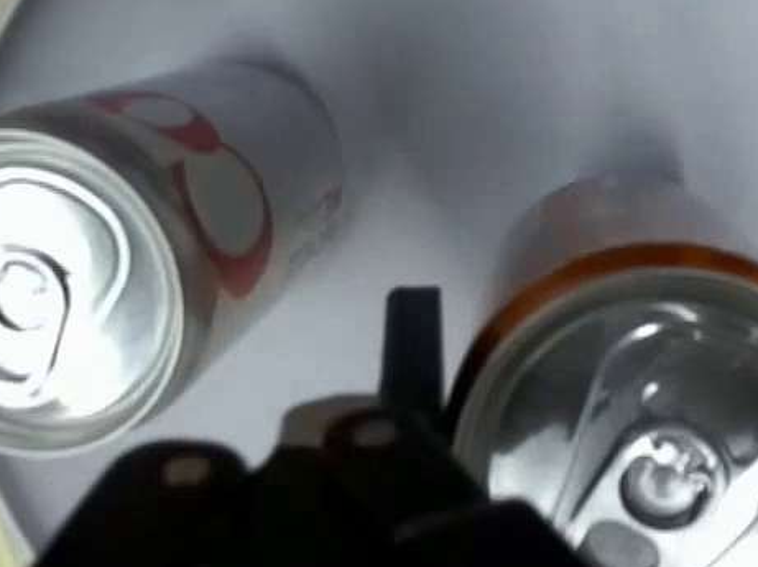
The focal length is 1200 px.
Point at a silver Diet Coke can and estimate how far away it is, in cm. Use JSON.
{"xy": [102, 229], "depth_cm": 18.5}
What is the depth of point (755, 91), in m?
0.267
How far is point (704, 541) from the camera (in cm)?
15.1
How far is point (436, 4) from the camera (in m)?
0.274
